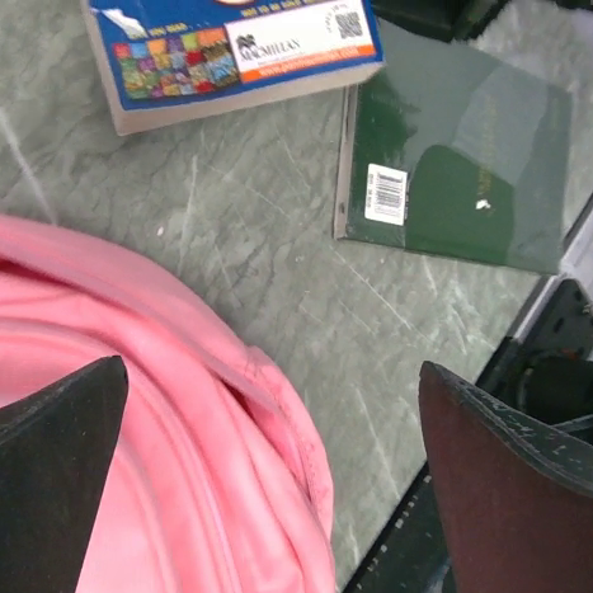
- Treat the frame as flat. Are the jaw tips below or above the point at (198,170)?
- The jaw tips appear below the point at (198,170) in the frame.
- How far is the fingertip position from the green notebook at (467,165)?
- Estimated at 296 millimetres.
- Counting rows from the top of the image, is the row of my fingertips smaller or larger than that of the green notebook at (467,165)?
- The row number is larger for the fingertips.
